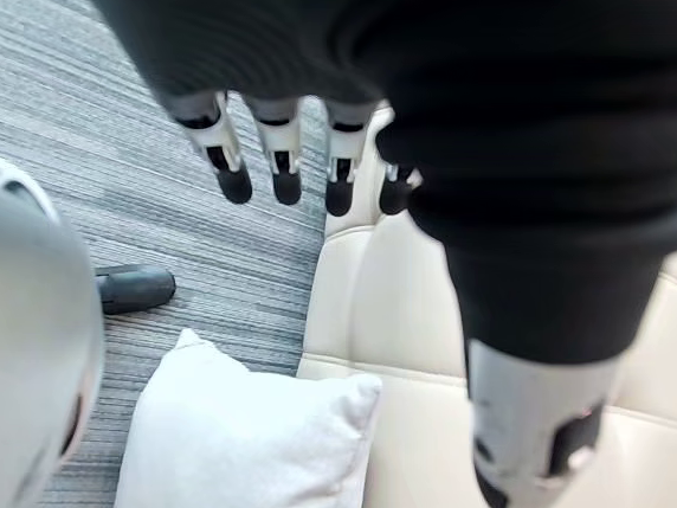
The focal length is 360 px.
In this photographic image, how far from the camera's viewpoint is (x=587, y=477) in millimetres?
334

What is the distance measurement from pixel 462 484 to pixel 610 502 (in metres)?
0.199

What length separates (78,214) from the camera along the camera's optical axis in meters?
0.508

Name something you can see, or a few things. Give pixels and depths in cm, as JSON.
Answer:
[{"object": "white cushion", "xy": [233, 455], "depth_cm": 28.0}]

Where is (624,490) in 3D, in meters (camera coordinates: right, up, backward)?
(0.301, -0.250, -0.361)

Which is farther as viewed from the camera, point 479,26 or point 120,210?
point 120,210

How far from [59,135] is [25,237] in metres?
0.448

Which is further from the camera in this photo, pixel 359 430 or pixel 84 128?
pixel 84 128

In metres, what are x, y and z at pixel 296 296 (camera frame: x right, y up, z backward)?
(-0.077, -0.077, -0.634)

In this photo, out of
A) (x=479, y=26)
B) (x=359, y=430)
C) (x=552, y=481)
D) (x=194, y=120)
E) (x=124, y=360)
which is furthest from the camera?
(x=124, y=360)

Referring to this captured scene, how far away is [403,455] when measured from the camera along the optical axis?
29.4 centimetres

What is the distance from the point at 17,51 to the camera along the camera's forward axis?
1.656 ft

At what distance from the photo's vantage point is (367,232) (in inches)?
18.24

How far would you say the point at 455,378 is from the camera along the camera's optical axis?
30.5 cm

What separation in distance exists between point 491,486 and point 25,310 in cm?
19.5

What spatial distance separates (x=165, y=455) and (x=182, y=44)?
38.9cm

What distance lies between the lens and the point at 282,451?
0.868 ft

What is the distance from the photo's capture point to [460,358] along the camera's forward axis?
30.9cm
